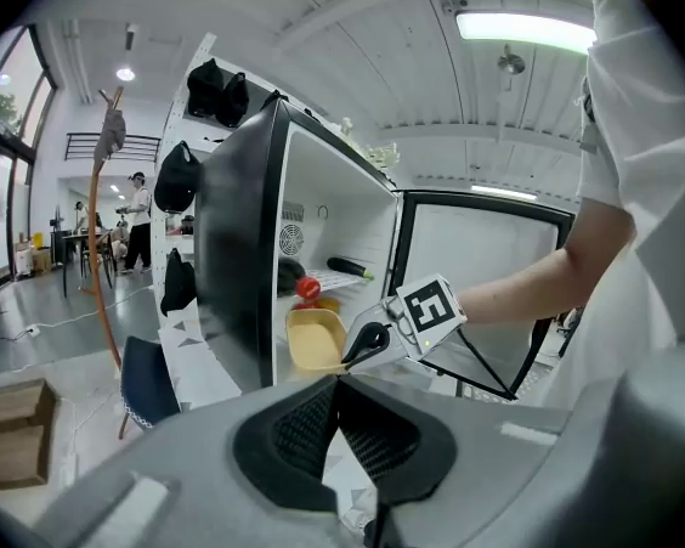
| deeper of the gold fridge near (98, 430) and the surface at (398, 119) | not visible |
| the container near (316, 338) depth estimate | 35.5 cm |
| fridge in frame | true |
| lens-to-surface at (341, 230) distance | 58.2 cm |
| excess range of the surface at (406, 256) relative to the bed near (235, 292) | not in this picture |
| viewer distance to the surface at (179, 303) | 56.5 cm |
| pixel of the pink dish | not in this picture |
